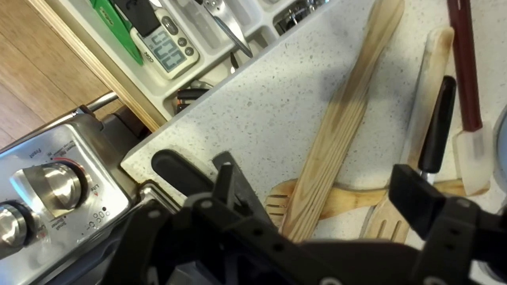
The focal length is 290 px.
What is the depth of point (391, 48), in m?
0.30
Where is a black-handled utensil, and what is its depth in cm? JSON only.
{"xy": [438, 127], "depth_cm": 33.0}
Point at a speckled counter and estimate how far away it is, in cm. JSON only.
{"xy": [261, 123], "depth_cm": 31.0}
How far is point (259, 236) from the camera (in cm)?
8.9
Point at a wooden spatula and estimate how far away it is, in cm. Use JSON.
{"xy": [350, 199], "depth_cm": 35.8}
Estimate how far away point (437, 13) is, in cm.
30.0
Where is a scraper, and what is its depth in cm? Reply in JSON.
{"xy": [468, 83], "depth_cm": 32.3}
